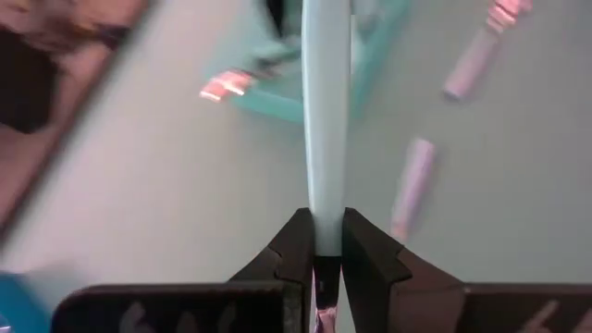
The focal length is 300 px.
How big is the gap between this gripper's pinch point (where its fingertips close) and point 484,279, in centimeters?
20.6

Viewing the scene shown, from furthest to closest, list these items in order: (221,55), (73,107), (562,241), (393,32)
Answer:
(73,107) → (221,55) → (393,32) → (562,241)

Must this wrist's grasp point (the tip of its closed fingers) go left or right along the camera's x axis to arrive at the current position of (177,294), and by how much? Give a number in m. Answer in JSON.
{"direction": "left", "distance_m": 0.024}

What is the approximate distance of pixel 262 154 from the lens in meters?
0.360

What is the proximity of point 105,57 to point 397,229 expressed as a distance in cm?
58.5

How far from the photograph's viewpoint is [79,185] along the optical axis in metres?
0.446

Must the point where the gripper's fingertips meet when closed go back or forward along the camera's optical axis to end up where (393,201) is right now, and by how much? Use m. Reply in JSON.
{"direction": "forward", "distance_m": 0.180}

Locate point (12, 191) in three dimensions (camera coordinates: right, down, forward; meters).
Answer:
(-0.463, 0.037, 0.480)

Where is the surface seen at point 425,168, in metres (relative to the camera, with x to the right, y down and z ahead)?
(0.124, 0.000, 0.292)

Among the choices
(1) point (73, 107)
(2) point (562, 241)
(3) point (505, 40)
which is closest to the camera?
(2) point (562, 241)

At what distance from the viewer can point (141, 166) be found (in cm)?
42.0

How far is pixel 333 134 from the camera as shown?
0.085 m

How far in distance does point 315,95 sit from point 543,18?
1.220 ft

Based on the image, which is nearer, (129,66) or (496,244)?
(496,244)

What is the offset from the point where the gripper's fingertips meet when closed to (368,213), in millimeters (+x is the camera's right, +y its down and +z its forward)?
(58, 24, 184)

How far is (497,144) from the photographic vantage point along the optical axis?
28.0 centimetres

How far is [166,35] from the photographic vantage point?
0.524 m

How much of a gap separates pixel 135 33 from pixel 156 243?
421 millimetres

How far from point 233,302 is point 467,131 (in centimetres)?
31.5

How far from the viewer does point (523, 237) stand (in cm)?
24.5

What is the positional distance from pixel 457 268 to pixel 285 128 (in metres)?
0.231

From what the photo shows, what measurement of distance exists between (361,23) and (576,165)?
267 mm

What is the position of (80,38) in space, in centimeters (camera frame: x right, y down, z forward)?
(-43.6, -26.1, 59.0)

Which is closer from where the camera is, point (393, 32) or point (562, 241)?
point (562, 241)

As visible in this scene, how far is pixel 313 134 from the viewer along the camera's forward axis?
8.6 centimetres

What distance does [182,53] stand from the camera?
1.602 ft

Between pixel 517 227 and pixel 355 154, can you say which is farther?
pixel 355 154
